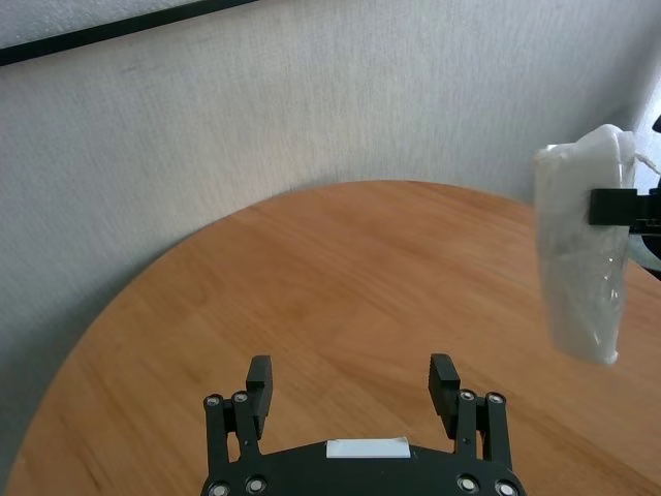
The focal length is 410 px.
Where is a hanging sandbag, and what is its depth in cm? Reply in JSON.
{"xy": [585, 259], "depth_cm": 21.7}
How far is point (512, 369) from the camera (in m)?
0.339
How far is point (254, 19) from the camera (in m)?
0.428
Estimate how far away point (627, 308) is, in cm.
36.7
